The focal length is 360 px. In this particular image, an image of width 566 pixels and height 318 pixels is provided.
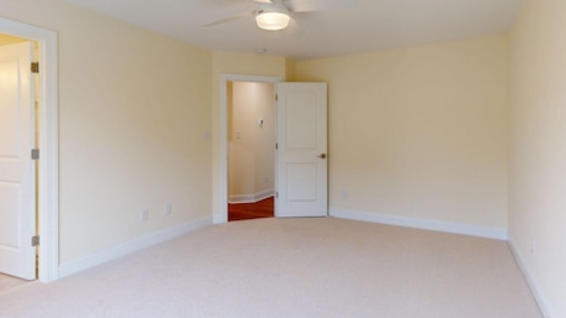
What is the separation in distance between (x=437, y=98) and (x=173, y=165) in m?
3.47

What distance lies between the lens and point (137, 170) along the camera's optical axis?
3.91 metres

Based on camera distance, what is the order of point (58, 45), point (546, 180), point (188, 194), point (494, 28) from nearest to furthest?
point (546, 180), point (58, 45), point (494, 28), point (188, 194)

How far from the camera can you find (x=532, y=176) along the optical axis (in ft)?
9.53

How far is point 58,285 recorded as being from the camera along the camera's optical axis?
9.98ft

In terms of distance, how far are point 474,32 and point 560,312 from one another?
3.01 metres

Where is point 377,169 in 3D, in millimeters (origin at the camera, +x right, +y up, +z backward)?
(1343, -136, -5119)

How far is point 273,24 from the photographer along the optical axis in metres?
2.58

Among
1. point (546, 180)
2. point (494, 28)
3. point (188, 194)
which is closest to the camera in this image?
point (546, 180)

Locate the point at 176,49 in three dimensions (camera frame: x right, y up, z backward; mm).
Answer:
(-1312, 1349, -4289)

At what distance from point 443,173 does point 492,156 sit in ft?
1.94

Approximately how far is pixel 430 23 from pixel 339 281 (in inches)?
107

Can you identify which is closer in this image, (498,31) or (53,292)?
(53,292)

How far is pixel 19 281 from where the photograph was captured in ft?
10.3

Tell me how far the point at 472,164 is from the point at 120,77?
166 inches

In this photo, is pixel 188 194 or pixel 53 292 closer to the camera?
pixel 53 292

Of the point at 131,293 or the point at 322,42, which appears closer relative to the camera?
the point at 131,293

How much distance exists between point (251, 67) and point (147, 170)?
211 cm

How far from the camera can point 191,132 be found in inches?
183

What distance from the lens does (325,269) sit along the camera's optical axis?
340 cm

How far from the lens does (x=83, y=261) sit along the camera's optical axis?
3392 mm

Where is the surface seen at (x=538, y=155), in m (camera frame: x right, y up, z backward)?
(1.89, 0.04, -2.67)

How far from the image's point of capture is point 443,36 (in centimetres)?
419
